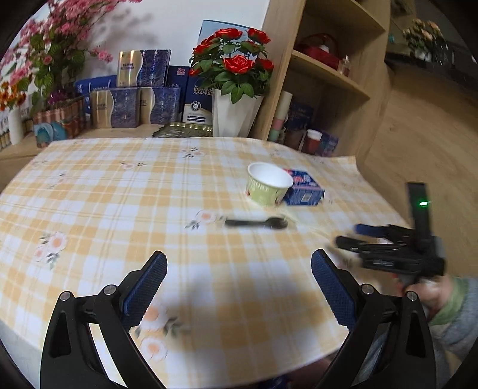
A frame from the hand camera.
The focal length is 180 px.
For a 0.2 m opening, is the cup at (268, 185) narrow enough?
Yes.
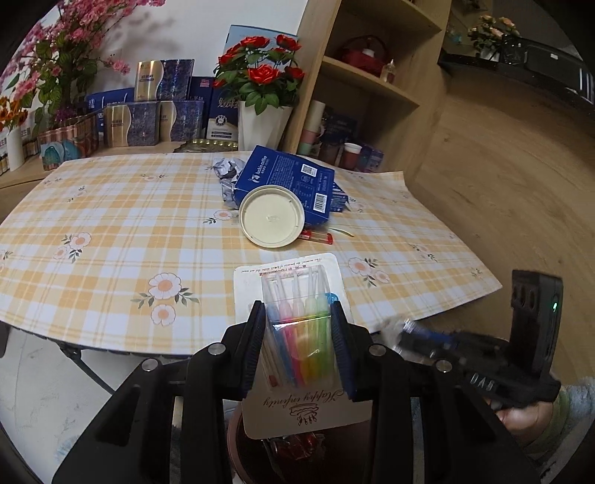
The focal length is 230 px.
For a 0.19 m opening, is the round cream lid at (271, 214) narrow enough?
Yes.
